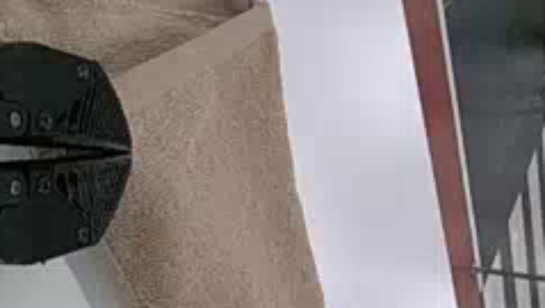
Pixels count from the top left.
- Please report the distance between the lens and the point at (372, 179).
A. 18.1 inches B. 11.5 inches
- A
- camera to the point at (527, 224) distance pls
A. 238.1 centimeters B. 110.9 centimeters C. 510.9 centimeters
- C
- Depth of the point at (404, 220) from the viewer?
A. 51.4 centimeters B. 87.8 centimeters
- A
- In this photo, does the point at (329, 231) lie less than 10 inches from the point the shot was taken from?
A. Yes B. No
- B
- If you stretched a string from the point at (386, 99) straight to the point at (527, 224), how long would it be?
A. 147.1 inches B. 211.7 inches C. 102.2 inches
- B
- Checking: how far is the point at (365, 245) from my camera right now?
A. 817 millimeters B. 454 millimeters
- B
